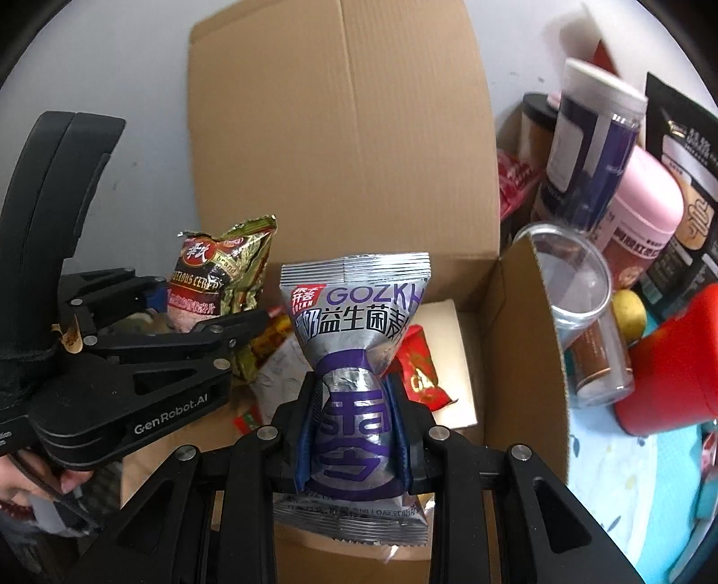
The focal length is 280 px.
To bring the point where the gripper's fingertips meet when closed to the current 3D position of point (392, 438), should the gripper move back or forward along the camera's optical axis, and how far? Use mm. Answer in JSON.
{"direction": "back", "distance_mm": 48}

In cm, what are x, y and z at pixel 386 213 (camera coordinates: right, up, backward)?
(2.0, 5.9, -16.7)

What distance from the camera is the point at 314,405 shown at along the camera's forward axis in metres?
0.090

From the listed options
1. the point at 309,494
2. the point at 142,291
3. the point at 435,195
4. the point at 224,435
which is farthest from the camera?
the point at 224,435

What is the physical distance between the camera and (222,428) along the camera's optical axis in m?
0.217

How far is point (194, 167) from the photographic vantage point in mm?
173

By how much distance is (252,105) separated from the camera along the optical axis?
146mm

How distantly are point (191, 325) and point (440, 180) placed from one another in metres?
0.166

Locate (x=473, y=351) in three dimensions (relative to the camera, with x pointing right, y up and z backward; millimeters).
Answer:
(104, -39, -221)

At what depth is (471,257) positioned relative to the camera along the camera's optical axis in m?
0.170

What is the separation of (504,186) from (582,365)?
15.8 centimetres

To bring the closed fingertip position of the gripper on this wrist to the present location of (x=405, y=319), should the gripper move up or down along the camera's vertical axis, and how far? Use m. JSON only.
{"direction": "up", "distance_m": 0.032}

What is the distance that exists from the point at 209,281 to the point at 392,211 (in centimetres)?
11.5

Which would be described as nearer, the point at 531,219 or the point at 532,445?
the point at 532,445

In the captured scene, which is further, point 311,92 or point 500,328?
point 500,328

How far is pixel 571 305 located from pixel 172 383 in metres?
0.220

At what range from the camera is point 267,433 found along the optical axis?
0.245 ft

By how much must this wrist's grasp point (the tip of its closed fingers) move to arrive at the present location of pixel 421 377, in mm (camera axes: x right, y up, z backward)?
(40, -6, -31)

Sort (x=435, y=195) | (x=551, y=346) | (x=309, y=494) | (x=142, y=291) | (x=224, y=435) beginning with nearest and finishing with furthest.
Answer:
1. (x=309, y=494)
2. (x=551, y=346)
3. (x=142, y=291)
4. (x=435, y=195)
5. (x=224, y=435)

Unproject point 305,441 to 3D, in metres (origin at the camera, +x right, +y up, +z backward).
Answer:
(-0.015, -0.042, -0.077)

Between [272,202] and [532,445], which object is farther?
[272,202]

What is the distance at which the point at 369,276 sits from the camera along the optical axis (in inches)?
4.23

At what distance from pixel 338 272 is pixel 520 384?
12.2 centimetres

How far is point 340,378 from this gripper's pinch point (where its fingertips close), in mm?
48

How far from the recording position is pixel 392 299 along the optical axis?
9.9 centimetres

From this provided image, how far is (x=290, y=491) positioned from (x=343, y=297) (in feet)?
0.224

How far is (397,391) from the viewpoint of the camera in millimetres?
97
